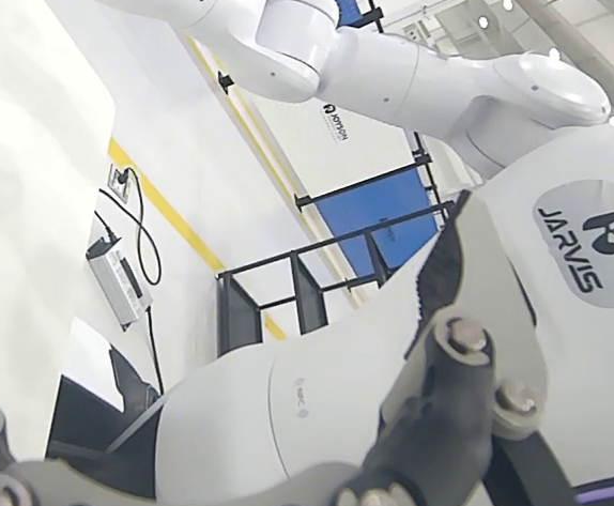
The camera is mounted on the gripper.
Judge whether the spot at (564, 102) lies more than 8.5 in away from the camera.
Yes
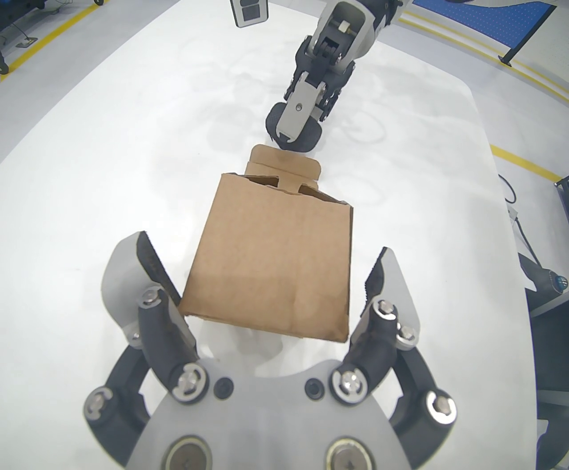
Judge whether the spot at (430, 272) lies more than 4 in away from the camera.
Yes
